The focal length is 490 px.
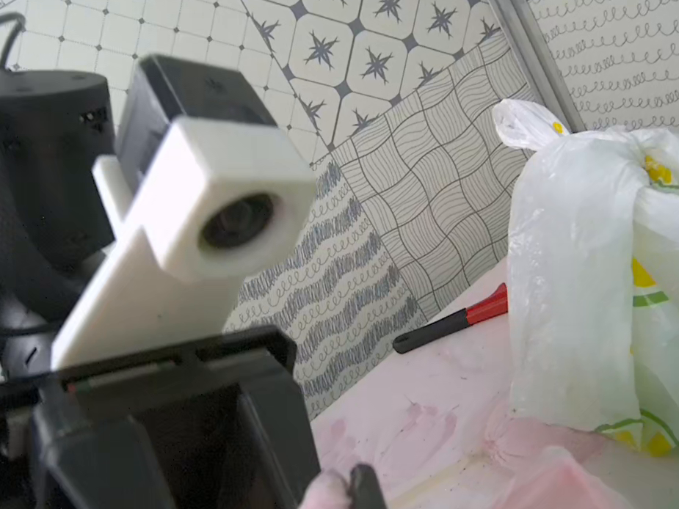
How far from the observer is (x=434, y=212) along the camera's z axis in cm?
72.6

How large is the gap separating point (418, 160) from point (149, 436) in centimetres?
62.4

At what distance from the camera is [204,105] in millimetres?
106

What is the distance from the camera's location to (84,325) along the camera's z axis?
0.132 m

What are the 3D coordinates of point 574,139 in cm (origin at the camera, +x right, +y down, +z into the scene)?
(18.0, -8.4, 37.4)

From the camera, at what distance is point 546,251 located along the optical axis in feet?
1.196

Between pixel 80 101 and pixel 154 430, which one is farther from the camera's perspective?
pixel 80 101

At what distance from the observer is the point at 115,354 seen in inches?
5.78

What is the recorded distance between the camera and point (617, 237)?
1.035ft

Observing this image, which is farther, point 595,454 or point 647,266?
point 595,454

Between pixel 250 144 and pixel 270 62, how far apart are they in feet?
1.840

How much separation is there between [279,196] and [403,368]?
1.808ft

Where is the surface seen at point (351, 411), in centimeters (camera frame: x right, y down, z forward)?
(1.5, 18.0, 63.3)

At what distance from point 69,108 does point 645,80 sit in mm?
649

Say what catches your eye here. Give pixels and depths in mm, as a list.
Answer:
- white bag (578, 317): 347 mm

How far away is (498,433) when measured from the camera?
0.473 meters

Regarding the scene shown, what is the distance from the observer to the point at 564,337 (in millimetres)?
365

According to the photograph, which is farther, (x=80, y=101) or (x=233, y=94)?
(x=80, y=101)
